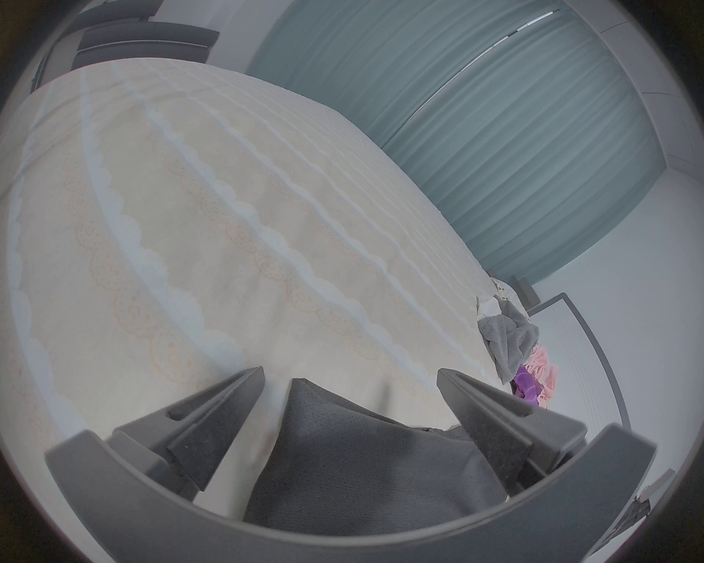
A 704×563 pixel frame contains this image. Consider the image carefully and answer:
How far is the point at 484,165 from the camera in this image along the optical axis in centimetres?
101.8

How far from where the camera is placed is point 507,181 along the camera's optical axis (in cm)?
100.7

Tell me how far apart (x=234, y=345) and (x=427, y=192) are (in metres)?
1.521

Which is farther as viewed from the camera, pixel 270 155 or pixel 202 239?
pixel 270 155

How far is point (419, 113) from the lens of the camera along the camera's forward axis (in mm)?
990

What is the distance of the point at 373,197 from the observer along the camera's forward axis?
1.044 ft

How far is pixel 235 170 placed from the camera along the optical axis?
5.40 inches

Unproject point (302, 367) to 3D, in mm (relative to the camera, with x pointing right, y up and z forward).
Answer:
(-27, -47, 96)

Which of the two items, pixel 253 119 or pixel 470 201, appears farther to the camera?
pixel 470 201

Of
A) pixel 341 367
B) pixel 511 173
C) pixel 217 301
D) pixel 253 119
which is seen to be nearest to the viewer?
pixel 217 301

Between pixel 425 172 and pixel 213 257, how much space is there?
4.893 feet

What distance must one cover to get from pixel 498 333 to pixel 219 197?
491 millimetres

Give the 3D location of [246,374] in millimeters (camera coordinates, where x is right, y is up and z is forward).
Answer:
(-46, -41, 73)

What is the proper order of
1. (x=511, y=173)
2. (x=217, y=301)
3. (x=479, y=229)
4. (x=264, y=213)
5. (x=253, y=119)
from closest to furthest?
(x=217, y=301) < (x=264, y=213) < (x=253, y=119) < (x=511, y=173) < (x=479, y=229)

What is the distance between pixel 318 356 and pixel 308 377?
0.046ft

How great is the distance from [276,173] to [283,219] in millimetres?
72

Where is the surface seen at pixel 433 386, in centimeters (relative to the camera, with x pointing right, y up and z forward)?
(7.8, -9.9, 15.9)

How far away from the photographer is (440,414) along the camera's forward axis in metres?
0.144

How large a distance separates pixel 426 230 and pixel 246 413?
49.7cm

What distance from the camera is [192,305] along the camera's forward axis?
75mm

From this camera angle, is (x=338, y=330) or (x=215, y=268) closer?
(x=215, y=268)

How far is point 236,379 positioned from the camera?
6.9 centimetres

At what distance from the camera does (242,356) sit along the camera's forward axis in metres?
0.080
